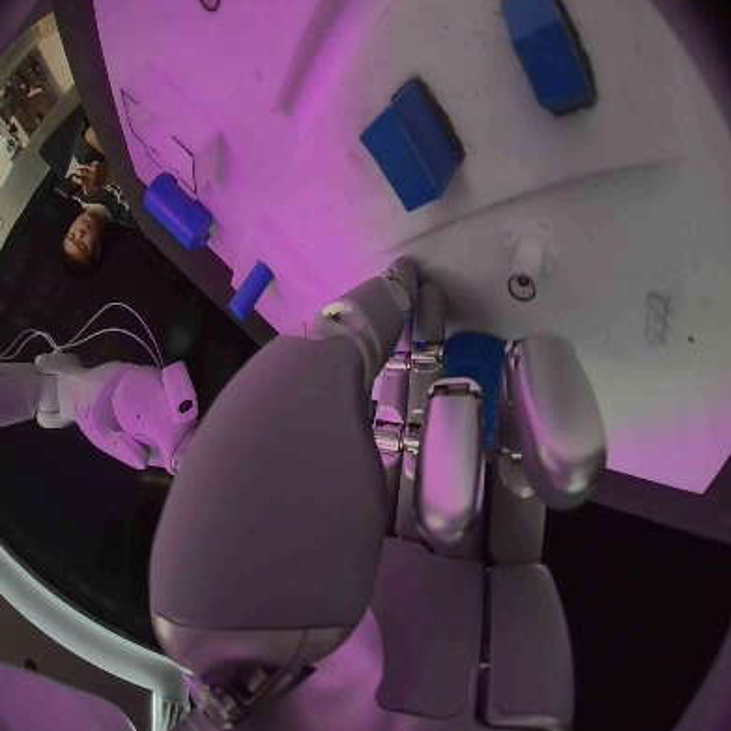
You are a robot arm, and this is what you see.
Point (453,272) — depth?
109 mm

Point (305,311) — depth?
206 mm

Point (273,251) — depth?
161 mm

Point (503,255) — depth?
87 mm

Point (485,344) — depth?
121 mm

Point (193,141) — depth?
99 mm

